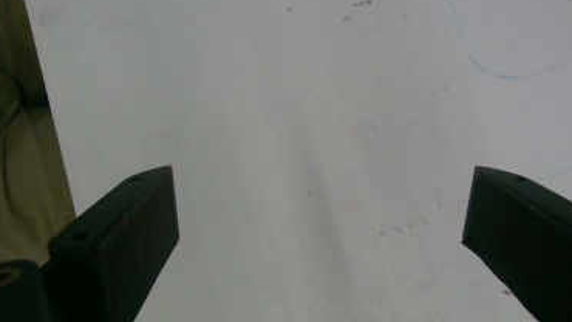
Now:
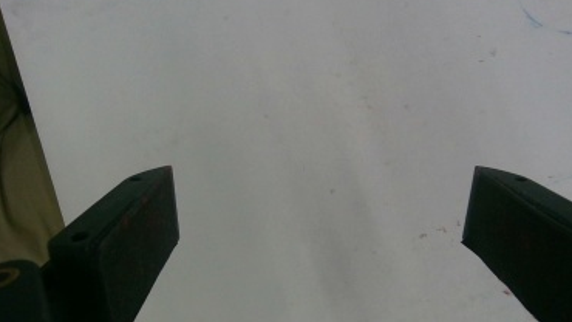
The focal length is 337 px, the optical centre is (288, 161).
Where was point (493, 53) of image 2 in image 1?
[445, 88]
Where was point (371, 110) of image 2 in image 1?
[345, 128]
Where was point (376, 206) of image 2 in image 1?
[345, 207]
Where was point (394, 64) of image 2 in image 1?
[366, 91]
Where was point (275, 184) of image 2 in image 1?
[263, 185]
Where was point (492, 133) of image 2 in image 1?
[441, 153]
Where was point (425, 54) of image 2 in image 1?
[391, 85]
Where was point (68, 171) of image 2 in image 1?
[82, 164]
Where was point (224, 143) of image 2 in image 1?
[221, 148]
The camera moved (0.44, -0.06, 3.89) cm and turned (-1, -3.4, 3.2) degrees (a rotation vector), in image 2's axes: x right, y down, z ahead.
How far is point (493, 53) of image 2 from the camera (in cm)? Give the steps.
Same point in image 1: (445, 88)
Lens distortion: small
Without the rotation = (445, 88) rotated by (1, 3.4, -3.2) degrees = (466, 70)
Disparity in x = 466 − 493 = -27 px
Pixels from centre = 466 − 288 = 178 px
Depth = (focal length × move right − pixels from centre × move ahead) / disparity = (337 × 0.44 − 178 × 3.89) / (-27) = (148.28 − 692.42) / (-27) = -544.14 / (-27) = 20.2 cm
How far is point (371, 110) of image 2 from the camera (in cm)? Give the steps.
Same point in image 1: (345, 128)
Lens distortion: small
Without the rotation = (345, 128) rotated by (1, 3.4, -3.2) degrees = (364, 118)
Disparity in y = 118 − 110 = 8 px, too small to triangulate
Estimated depth ≈ 19.7 cm
